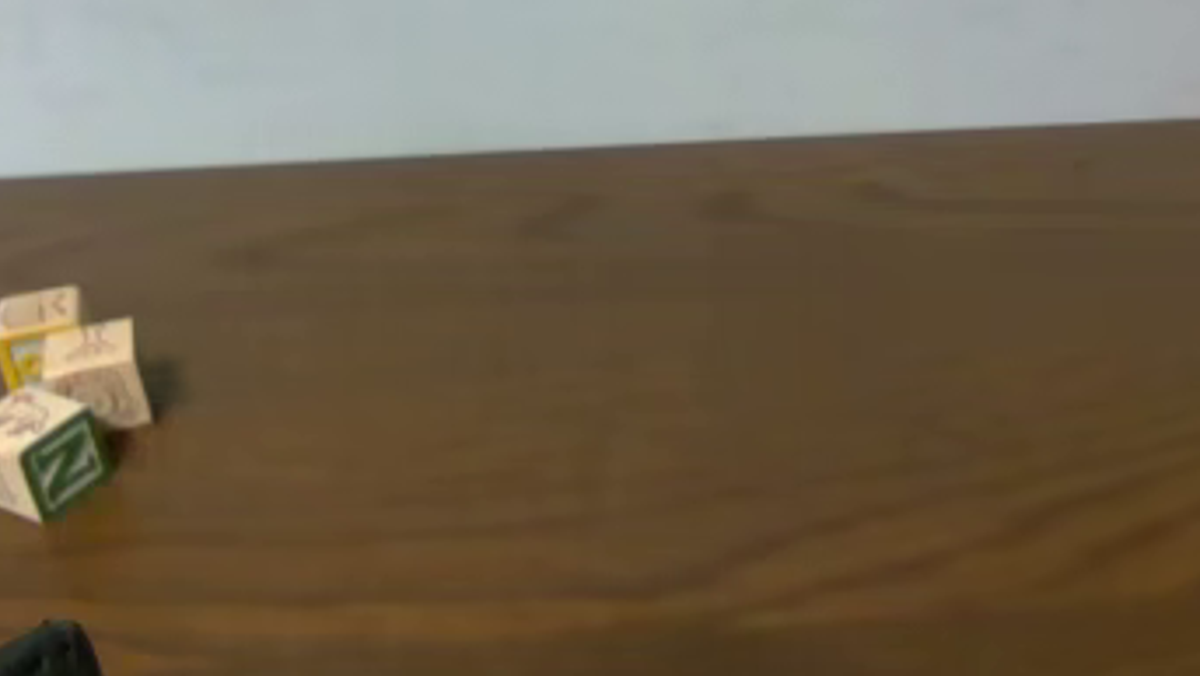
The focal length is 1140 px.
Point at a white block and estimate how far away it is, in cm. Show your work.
Location: (89, 369)
Edges: (83, 326), (102, 422)
Size in pixels = √((102 − 83)² + (422 − 326)²) = 98 px
Actual size ≈ 3.6 cm
Distance from the camera = focal length × actual size / size in pixels = 1140 × 3.6 / 98 = 41.9 cm
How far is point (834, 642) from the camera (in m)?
0.32
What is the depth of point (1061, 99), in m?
0.61
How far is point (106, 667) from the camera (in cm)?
31.4
